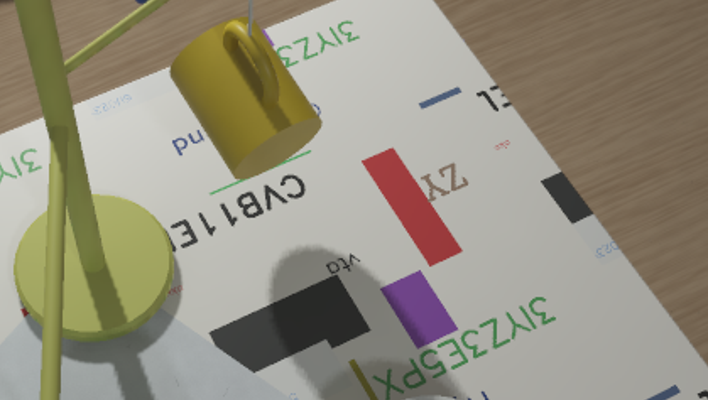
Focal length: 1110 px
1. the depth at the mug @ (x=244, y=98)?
707 mm
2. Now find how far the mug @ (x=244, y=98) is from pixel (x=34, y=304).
211 mm
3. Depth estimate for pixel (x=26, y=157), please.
831 mm
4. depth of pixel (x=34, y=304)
756 mm
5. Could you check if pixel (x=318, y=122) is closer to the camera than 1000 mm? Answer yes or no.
yes
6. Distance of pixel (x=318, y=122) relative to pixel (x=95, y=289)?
197 mm
